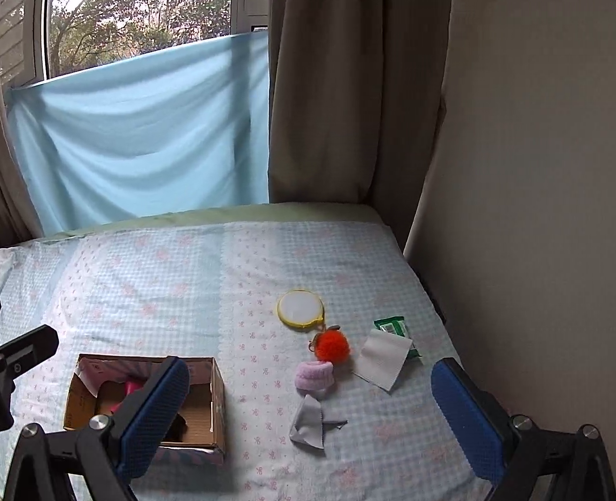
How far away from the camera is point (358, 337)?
621 mm

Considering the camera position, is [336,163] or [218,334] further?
[336,163]

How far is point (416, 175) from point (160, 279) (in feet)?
2.959

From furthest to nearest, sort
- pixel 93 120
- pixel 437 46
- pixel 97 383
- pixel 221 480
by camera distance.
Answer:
pixel 93 120, pixel 437 46, pixel 97 383, pixel 221 480

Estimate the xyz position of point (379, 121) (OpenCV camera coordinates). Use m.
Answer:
(0.236, -0.435, 0.873)

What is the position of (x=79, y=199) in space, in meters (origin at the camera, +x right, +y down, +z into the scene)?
(-1.082, -0.276, 1.041)

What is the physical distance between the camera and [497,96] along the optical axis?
0.549m

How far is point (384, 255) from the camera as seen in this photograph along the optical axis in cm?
83.4

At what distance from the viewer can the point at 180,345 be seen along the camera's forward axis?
1.919 ft

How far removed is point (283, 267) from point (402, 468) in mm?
575

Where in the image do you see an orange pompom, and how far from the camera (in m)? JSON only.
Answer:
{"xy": [332, 346], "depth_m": 0.542}

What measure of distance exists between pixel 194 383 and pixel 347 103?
84.5cm

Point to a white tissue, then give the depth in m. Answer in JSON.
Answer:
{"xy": [383, 355], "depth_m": 0.557}

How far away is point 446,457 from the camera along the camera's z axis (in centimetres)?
39.7

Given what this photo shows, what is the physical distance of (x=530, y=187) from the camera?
505 mm

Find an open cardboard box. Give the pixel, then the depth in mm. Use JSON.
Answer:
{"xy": [219, 409], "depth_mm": 427}

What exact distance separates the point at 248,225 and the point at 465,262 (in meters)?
0.685

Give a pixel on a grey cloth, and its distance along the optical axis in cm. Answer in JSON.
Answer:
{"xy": [310, 425], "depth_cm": 45.4}

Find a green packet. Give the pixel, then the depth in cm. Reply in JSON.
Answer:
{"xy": [393, 325], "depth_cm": 61.7}

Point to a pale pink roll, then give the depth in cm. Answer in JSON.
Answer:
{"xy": [315, 376], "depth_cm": 50.7}

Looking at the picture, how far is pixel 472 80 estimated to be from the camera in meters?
0.627

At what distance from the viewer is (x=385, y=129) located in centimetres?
89.2

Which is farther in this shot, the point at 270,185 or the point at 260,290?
the point at 270,185
